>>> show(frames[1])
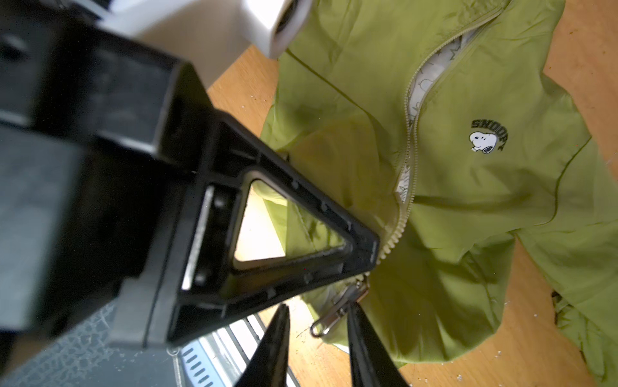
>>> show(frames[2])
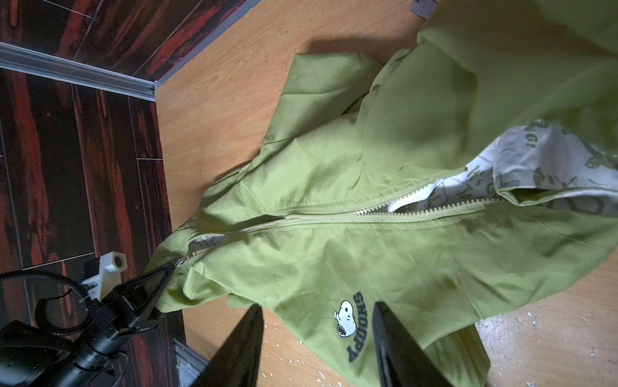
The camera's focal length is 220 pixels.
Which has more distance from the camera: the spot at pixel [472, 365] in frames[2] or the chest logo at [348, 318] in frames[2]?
chest logo at [348, 318] in frames[2]

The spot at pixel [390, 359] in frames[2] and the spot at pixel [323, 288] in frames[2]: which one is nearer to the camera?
spot at pixel [390, 359] in frames[2]

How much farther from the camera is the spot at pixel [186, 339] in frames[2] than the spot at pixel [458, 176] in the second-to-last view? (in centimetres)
34.2

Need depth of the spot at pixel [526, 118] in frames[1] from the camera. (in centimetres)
27.3

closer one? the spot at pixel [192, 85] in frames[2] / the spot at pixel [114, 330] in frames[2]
spot at pixel [114, 330] in frames[2]

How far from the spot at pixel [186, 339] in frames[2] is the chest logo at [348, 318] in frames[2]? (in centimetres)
65.2

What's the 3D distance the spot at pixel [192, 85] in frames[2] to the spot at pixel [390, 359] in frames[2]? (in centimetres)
60.4

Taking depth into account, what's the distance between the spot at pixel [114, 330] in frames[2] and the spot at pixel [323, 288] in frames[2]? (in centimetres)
29.5

